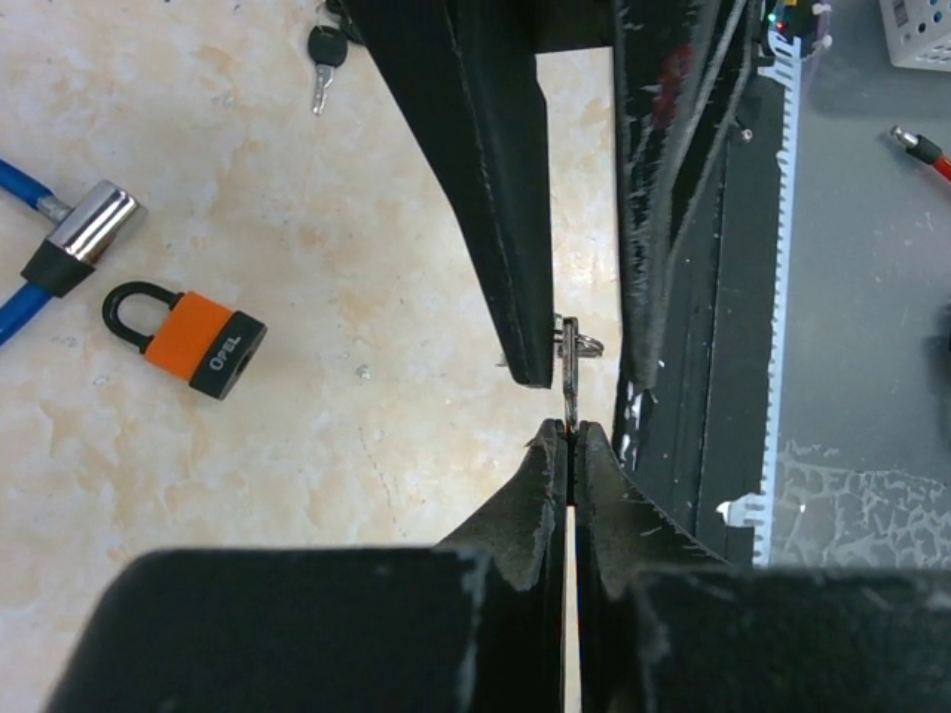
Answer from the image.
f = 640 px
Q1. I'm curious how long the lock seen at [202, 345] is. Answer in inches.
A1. 3.0

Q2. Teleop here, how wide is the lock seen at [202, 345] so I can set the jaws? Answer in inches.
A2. 1.6

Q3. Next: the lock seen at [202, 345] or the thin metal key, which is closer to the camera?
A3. lock

